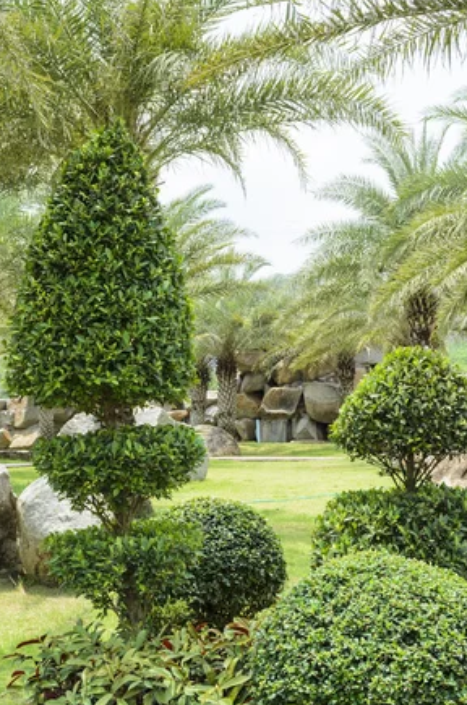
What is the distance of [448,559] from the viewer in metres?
5.39

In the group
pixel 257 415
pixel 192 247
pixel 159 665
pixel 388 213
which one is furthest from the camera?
pixel 257 415

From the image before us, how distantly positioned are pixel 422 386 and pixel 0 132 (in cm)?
709

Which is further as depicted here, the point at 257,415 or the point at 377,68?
the point at 257,415

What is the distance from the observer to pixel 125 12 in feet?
33.2

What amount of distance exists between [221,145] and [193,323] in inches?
273

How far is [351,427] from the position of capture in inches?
237

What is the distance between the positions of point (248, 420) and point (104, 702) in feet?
102

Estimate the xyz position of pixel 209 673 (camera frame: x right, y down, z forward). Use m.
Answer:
(-0.11, 1.56, 4.22)

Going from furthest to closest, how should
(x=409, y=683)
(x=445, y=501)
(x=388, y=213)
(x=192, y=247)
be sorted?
1. (x=192, y=247)
2. (x=388, y=213)
3. (x=445, y=501)
4. (x=409, y=683)

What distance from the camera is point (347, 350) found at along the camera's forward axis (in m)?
27.4

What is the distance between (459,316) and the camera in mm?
18410

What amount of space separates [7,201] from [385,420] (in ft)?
52.3

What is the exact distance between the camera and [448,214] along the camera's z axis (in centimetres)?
1500

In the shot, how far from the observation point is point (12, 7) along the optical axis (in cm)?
892

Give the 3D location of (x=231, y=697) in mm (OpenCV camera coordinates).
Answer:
(-12, 1582, 3963)

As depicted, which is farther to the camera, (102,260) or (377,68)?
(377,68)

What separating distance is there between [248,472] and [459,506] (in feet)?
43.8

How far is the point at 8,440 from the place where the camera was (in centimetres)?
2980

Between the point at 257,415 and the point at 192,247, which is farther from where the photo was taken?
the point at 257,415

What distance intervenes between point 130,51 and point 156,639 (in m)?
7.35

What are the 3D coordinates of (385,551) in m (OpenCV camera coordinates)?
(0.79, 1.04, 4.52)

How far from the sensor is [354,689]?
355 cm
